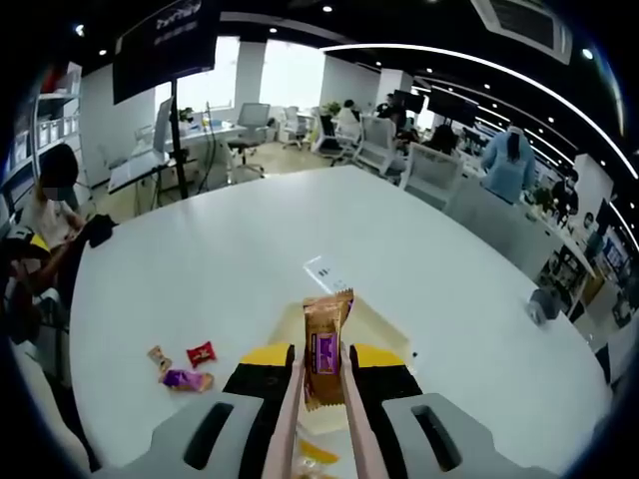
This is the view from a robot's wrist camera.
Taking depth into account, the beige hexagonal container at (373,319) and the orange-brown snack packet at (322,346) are 22 centimeters apart.
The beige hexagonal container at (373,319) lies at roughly 31 centimeters from the camera.
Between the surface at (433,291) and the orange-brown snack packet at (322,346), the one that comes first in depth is the orange-brown snack packet at (322,346).
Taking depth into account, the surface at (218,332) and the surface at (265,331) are 8 centimeters apart.
